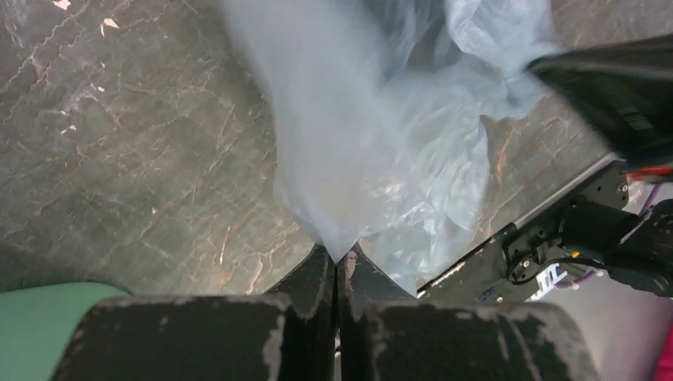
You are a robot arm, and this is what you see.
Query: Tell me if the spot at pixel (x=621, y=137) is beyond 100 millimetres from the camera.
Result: yes
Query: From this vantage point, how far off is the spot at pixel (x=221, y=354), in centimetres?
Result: About 3.0 centimetres.
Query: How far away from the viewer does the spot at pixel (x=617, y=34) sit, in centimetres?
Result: The camera is 38.0 centimetres from the spot at pixel (x=617, y=34).
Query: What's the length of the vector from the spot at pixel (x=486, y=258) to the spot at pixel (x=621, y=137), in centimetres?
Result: Straight line: 21.4 centimetres.
